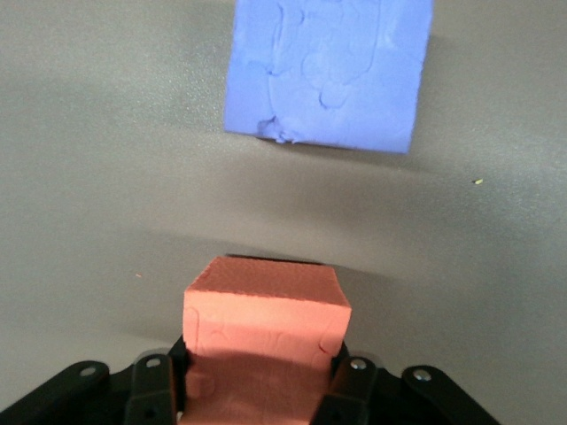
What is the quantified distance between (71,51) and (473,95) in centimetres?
19.5

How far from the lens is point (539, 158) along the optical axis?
0.532 ft

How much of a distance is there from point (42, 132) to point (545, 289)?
0.893ft

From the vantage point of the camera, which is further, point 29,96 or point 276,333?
point 29,96

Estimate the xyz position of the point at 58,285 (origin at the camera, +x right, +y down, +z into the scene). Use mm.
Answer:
(-130, 40, 194)

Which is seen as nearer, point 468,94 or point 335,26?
point 335,26

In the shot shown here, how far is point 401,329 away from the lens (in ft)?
0.60

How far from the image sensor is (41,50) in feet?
0.55

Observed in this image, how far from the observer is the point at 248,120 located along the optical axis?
0.363 feet

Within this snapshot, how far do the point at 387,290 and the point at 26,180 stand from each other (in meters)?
0.20

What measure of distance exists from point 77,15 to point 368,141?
15.6cm

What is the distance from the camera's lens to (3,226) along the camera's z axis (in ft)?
0.62

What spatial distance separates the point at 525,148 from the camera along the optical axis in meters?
0.16

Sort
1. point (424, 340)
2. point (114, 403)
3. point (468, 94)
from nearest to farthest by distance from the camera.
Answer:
point (114, 403)
point (468, 94)
point (424, 340)

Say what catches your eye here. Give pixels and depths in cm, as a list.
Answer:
- small bright orange foam cube (264, 341): 12.2 cm

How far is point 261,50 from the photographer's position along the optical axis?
107mm

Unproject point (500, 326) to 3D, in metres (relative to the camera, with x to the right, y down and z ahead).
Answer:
(0.113, 0.058, 0.180)

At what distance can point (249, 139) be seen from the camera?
17.0cm
